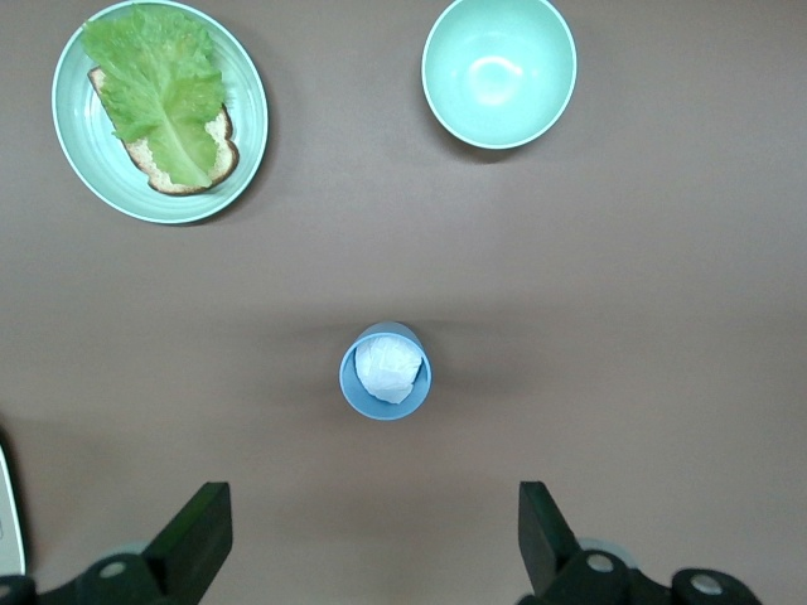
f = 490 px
* **sideways offset of the pale green bowl seen at (499, 57) from fingertips:** right 10 centimeters
* **Euclidean distance to the blue cup seen at (366, 403) from fingertips:** 28 centimeters
* **approach-axis distance from fingertips to the pale green bowl seen at (499, 57):** 32 centimeters
